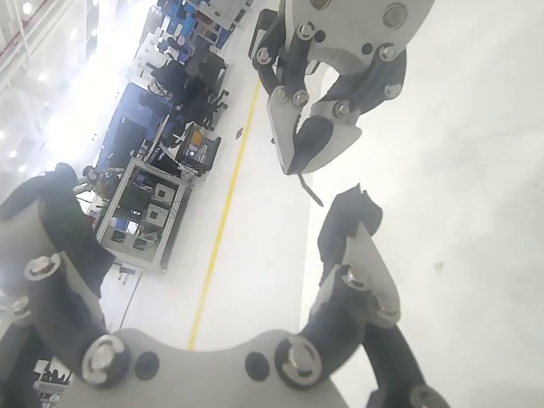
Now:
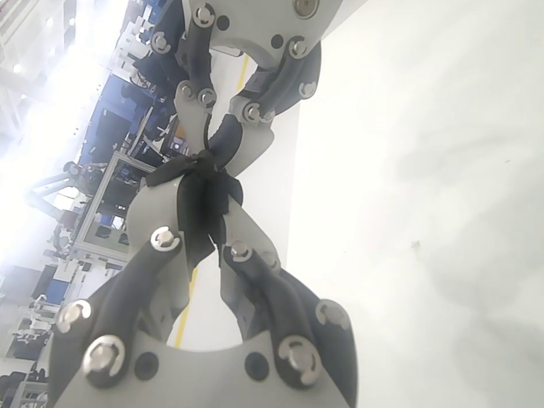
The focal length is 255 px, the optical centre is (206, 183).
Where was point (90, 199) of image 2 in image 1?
[107, 203]
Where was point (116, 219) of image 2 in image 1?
[130, 224]
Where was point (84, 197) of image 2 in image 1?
[100, 201]
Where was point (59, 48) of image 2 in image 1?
[81, 58]
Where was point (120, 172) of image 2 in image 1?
[136, 177]
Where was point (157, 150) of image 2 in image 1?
[173, 157]
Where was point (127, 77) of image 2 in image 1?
[145, 86]
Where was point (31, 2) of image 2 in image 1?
[57, 15]
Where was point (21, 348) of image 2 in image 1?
hidden
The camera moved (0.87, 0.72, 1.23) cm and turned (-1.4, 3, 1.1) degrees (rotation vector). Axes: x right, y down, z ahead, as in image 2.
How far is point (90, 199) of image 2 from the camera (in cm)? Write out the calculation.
Match in image 1: (107, 203)
Lens distortion: small
With the camera's turn undone = (107, 203) rotated by (1.4, -3, -1.1) degrees = (92, 199)
Parallax in x = 92 - 90 = 2 px, too small to triangulate
Estimated depth: about 339.3 cm
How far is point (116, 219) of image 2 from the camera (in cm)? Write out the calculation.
Match in image 1: (130, 224)
Lens distortion: small
With the camera's turn undone = (130, 224) rotated by (1.4, -3, -1.1) degrees = (116, 220)
Parallax in y = 220 - 219 = 1 px, too small to triangulate
Estimated depth: about 340.0 cm
